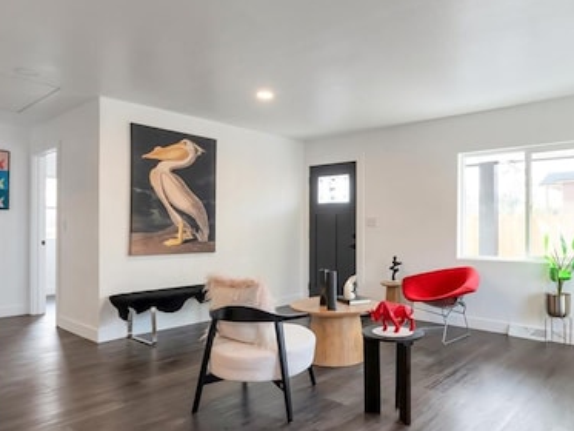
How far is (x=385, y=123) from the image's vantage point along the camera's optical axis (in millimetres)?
5392

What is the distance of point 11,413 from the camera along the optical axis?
9.80 feet

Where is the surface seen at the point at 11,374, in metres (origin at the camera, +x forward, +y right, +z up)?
(3.72, -2.11, -1.25)

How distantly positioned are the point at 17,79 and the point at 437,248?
4.55 metres

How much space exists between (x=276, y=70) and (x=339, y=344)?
2.39 meters

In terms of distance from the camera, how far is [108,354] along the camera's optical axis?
4206 mm

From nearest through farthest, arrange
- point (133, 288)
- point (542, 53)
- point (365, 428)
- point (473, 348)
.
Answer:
point (365, 428), point (542, 53), point (473, 348), point (133, 288)

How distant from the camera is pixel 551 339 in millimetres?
3988

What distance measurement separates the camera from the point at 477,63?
3.28 meters

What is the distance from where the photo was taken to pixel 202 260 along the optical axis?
544 cm

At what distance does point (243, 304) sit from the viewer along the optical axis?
8.81 feet

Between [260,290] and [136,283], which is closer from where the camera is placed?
[260,290]

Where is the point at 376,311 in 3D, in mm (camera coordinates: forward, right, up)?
(2760, 607, -641)

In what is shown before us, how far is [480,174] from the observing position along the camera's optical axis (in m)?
4.76

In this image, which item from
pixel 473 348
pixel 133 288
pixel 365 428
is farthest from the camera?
pixel 133 288

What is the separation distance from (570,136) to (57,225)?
5716 millimetres

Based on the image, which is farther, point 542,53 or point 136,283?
point 136,283

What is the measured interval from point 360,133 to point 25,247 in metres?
4.70

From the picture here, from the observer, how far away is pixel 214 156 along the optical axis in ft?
18.2

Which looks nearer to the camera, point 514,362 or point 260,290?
point 260,290

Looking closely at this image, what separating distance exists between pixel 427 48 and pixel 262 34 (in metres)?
1.21

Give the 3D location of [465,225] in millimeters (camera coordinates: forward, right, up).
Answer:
(4865, 2174, -122)

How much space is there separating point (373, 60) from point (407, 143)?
2195mm
